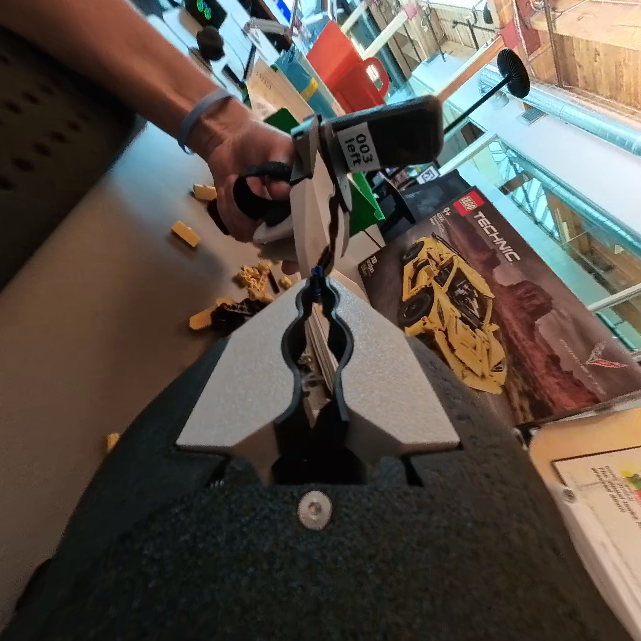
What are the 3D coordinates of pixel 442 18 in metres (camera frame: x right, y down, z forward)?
(2.067, -5.138, 4.737)

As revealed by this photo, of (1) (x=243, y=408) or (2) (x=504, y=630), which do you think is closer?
(2) (x=504, y=630)

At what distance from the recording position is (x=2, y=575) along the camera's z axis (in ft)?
0.351

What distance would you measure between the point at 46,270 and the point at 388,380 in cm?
20.2

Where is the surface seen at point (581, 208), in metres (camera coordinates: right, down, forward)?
(3.514, -1.507, 3.830)

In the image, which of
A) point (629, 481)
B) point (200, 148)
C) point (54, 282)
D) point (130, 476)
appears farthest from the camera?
point (629, 481)

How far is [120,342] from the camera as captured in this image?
17.7 centimetres

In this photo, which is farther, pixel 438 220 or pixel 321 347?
pixel 438 220

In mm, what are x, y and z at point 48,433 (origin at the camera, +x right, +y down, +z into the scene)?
(-125, 52, 134)

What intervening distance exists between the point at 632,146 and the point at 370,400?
14.422 feet

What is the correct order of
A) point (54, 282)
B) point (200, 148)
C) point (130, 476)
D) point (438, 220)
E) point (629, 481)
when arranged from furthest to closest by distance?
point (438, 220) → point (629, 481) → point (200, 148) → point (54, 282) → point (130, 476)

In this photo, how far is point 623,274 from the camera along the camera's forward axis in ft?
11.039

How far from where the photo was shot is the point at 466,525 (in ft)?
0.160

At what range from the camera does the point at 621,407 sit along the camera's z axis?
237.8 cm

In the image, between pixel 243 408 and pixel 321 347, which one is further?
pixel 321 347

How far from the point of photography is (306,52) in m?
2.774

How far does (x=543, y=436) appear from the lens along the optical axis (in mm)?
365

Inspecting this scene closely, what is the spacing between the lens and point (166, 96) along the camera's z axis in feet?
0.770

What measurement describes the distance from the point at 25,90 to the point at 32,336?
0.174m

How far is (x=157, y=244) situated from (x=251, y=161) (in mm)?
103

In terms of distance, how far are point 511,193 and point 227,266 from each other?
229.53 inches

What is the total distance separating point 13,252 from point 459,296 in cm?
49.3

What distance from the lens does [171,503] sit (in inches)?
2.16
